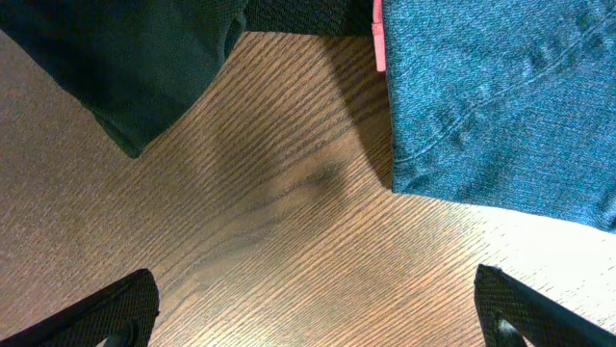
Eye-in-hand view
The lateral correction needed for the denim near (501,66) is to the right.
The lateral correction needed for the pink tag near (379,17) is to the right.
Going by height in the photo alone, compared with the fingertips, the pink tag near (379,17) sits higher.
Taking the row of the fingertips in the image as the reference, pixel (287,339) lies below it.
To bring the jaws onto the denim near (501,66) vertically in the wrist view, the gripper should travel 5.9 cm up.
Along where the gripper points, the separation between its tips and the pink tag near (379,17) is 5.1 cm.
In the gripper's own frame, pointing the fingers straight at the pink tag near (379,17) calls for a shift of 2.6 cm right and 7.5 cm up.
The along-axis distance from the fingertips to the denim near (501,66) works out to 5.3 cm.
